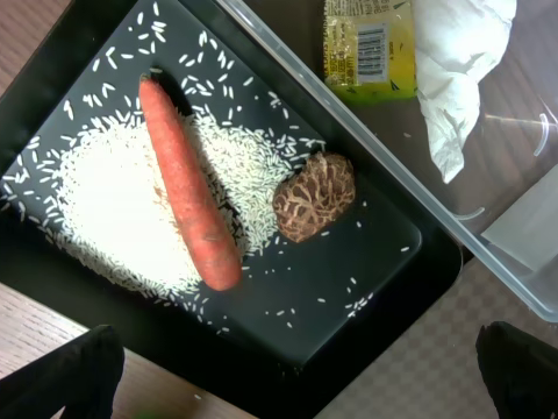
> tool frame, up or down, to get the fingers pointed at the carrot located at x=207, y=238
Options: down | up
down
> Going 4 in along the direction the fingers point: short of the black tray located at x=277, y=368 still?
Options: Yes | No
Yes
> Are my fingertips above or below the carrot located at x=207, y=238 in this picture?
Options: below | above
below
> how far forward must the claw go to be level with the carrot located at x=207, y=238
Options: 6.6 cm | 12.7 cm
12.7 cm
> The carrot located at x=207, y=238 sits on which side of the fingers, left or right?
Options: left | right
left
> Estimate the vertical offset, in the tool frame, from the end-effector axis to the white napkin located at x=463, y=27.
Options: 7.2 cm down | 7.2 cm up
7.2 cm up
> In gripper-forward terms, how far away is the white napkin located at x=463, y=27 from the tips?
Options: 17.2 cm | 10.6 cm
17.2 cm
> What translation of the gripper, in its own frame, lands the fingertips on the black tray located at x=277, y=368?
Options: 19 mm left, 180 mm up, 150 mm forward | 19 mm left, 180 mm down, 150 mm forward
19 mm left, 180 mm down, 150 mm forward
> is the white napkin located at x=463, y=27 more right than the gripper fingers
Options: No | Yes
Yes
